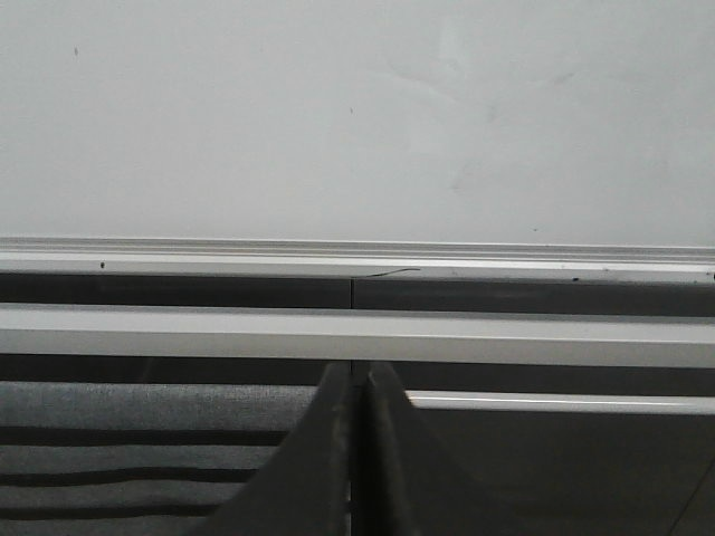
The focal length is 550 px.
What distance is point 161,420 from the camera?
0.31 meters

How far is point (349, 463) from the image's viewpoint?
8.1 centimetres

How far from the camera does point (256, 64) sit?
0.647 feet

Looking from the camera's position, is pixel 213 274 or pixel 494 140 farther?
pixel 213 274

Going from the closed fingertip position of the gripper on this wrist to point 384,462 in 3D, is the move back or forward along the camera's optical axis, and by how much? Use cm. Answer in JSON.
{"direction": "back", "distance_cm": 3.9}

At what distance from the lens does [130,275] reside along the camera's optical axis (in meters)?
0.26

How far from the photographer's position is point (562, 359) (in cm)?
27.9

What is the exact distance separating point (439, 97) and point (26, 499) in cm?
35.6

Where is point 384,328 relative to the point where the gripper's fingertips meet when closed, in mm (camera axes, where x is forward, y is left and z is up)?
(158, -14, -8)

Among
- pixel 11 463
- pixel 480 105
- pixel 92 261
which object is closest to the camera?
pixel 480 105

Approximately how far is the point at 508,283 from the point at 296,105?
0.12 m

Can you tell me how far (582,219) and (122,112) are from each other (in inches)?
7.39

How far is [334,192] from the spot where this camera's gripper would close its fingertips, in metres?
0.12

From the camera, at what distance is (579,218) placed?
0.23 metres

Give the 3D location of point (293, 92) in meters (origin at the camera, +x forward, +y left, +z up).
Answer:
(0.203, 0.024, 0.056)

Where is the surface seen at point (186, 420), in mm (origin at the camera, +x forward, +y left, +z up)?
(314, 98, -99)

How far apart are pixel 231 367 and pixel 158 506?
13.9 cm

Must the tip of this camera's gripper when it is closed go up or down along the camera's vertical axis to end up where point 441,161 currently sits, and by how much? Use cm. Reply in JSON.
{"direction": "up", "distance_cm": 6.6}

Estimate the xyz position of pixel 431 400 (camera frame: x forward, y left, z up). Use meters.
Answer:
(0.302, -0.040, -0.085)

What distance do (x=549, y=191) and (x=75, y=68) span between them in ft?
0.61

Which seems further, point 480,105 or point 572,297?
point 572,297

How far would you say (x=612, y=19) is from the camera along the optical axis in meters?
0.19

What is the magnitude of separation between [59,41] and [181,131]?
4.9cm

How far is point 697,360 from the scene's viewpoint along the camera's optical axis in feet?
0.90

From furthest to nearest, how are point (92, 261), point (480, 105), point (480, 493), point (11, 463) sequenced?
point (11, 463) → point (92, 261) → point (480, 105) → point (480, 493)

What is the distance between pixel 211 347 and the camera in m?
0.28

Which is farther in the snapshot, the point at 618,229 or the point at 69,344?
the point at 69,344
